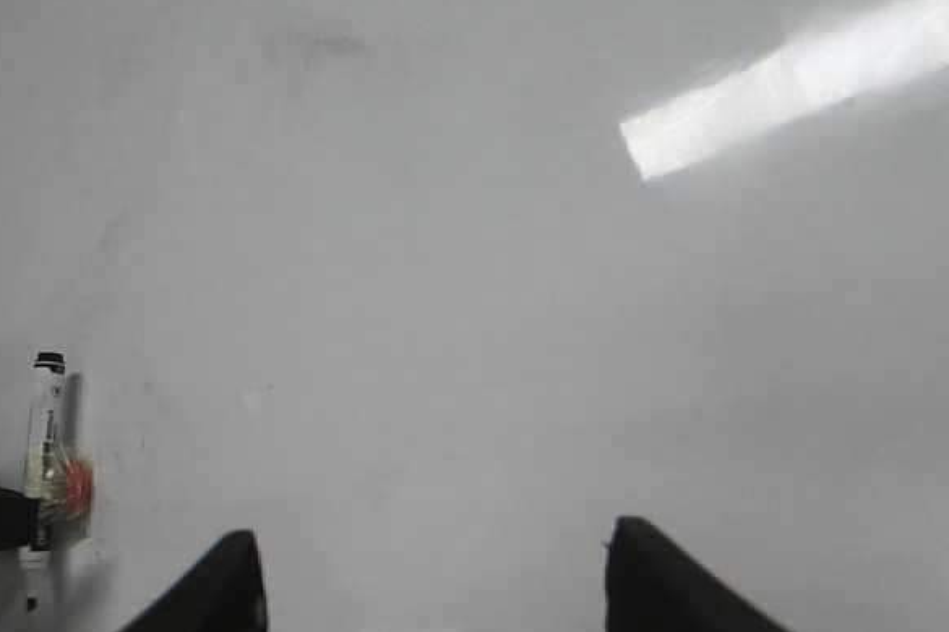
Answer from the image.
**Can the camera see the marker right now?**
Yep.

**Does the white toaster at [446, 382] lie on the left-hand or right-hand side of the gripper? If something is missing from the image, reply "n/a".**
n/a

